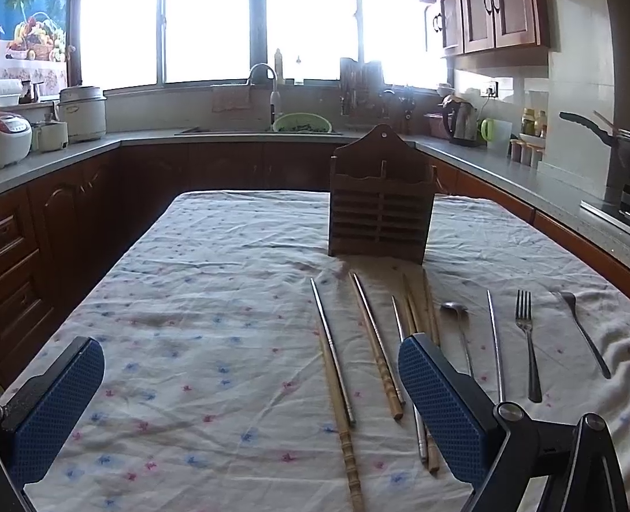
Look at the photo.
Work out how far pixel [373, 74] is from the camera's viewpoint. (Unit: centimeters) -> 185.5 centimeters
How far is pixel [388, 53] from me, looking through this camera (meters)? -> 2.080 meters
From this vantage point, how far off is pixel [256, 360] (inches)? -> 11.7 inches
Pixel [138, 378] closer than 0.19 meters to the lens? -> No
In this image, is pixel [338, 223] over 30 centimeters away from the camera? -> Yes
